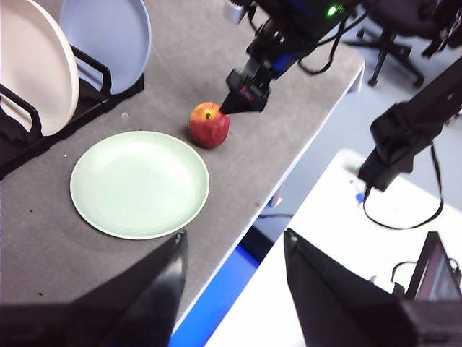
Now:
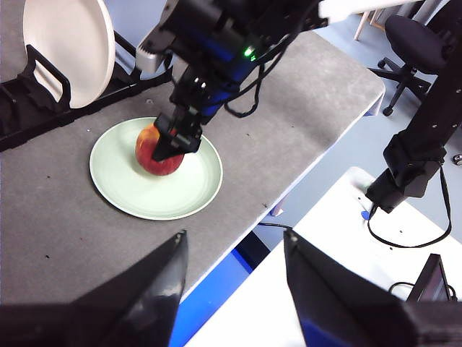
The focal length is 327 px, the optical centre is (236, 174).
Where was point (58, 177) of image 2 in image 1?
[40, 210]
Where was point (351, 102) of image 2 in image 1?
[331, 82]
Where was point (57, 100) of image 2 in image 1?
[28, 130]
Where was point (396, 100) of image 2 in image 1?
[380, 68]
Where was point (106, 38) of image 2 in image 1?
[65, 60]
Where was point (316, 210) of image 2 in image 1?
[310, 201]
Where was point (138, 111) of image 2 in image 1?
[115, 127]
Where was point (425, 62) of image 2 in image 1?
[403, 25]
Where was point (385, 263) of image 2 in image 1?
[386, 244]
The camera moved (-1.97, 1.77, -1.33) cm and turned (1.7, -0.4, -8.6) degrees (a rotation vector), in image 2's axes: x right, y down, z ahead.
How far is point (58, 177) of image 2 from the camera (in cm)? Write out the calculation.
Same point in image 1: (40, 210)
Lens distortion: small
Without the rotation = (40, 210) rotated by (-1.7, 0.4, 8.6) degrees = (39, 190)
Parallax in x = 39 − 58 = -19 px
Pixels from centre = 39 − 236 = -197 px
Depth = (focal length × move right − pixels from centre × move ahead) ÷ parallax = (327 × (-1.97) − (-197) × (-1.33)) ÷ (-19) = (-644.19 − 262.01) ÷ (-19) = -906.2 ÷ (-19) = 47.7 cm
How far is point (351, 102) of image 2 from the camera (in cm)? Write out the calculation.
Same point in image 1: (331, 82)
Lens distortion: small
Without the rotation = (331, 82) rotated by (-1.7, 0.4, 8.6) degrees = (345, 107)
Parallax in x = 345 − 351 = -6 px, too small to triangulate
Depth by eye ≈ 81.1 cm
